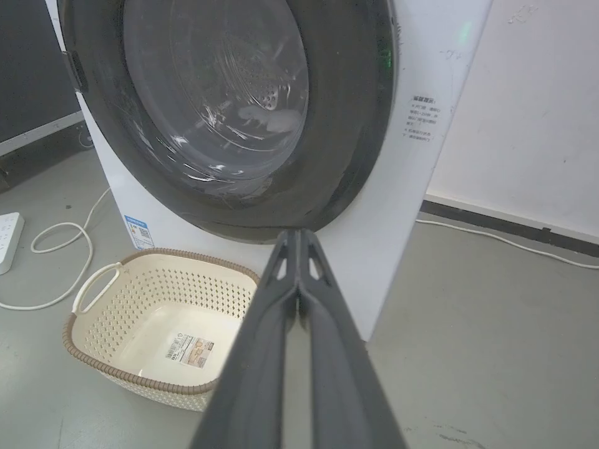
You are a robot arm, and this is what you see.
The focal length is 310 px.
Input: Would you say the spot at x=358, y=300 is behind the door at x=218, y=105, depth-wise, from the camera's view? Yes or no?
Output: yes
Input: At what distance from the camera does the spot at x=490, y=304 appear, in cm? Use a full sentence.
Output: The spot at x=490, y=304 sits 73.2 cm from the camera.
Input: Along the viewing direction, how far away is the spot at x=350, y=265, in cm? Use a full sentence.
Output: The spot at x=350, y=265 appears at a camera distance of 50.4 cm.
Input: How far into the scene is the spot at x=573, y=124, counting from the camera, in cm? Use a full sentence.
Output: The spot at x=573, y=124 lies at roughly 71.5 cm from the camera.
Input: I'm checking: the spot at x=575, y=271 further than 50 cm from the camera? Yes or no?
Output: yes
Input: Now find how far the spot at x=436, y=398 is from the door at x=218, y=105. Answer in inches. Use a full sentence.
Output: The distance from the door at x=218, y=105 to the spot at x=436, y=398 is 25.2 in.
